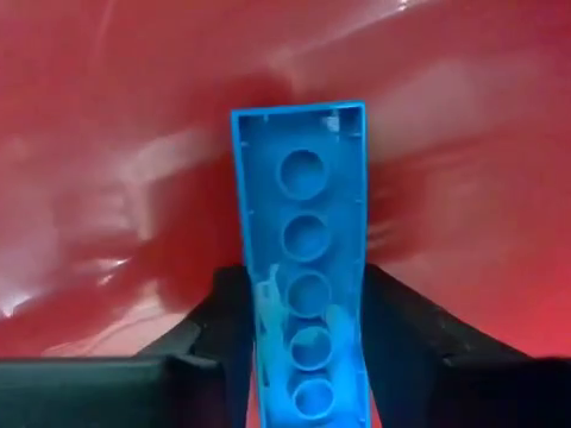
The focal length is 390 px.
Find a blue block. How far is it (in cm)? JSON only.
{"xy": [300, 150], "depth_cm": 8.7}
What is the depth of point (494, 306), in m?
0.11
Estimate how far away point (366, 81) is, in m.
0.09
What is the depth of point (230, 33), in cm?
8.6
